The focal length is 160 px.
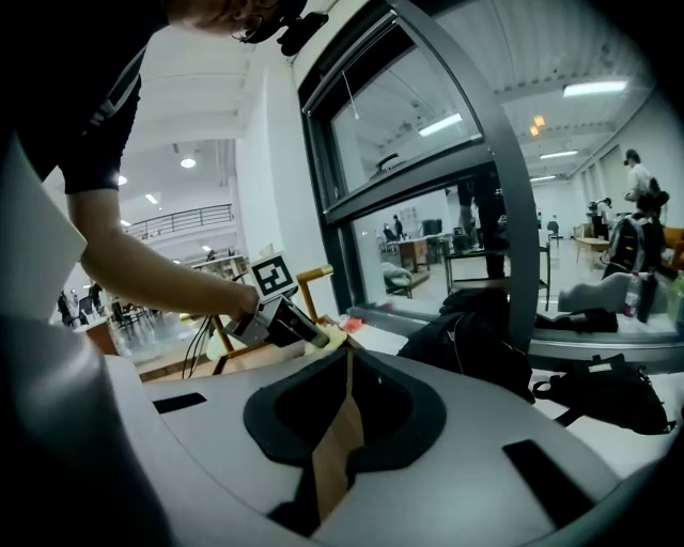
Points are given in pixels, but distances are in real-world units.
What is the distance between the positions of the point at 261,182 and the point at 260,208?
0.742 ft

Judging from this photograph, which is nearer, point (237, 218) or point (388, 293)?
point (388, 293)

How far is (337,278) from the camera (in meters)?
1.031

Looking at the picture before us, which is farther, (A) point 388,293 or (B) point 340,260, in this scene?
(A) point 388,293

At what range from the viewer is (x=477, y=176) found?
1.244 ft

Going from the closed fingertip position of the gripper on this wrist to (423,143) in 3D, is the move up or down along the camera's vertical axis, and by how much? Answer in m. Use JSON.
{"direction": "up", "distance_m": 0.533}

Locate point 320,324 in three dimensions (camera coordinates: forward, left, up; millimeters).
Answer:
(404, 69, -132)

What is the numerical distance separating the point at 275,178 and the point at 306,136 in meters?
0.412

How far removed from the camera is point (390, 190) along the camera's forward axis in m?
0.572

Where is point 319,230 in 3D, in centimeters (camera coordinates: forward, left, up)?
(95.5, 16.8, 26.0)

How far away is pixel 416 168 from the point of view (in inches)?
18.27

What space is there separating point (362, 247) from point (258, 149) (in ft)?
3.595

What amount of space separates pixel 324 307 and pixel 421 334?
0.632 metres

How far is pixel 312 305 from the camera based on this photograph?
0.417 meters

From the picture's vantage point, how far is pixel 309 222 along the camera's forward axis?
920mm

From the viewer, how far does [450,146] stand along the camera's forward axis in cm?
35.3

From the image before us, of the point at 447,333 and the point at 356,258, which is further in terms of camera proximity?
the point at 356,258

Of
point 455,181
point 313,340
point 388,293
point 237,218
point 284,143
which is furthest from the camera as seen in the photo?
point 237,218

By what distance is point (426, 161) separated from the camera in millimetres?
428

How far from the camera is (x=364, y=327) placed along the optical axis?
888mm

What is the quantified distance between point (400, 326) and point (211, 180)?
7.763 meters

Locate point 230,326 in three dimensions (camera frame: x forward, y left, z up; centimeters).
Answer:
(23.6, 20.0, -9.2)

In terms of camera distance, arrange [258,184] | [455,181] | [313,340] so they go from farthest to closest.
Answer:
[258,184] → [455,181] → [313,340]

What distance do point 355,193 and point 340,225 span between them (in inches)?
12.98

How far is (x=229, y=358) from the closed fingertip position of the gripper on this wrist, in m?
0.365

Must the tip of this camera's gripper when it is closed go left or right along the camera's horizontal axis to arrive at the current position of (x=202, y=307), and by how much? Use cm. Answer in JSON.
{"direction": "left", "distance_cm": 21.8}

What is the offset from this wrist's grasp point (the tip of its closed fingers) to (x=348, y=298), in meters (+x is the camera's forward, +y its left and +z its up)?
(0.978, -0.022, -0.120)
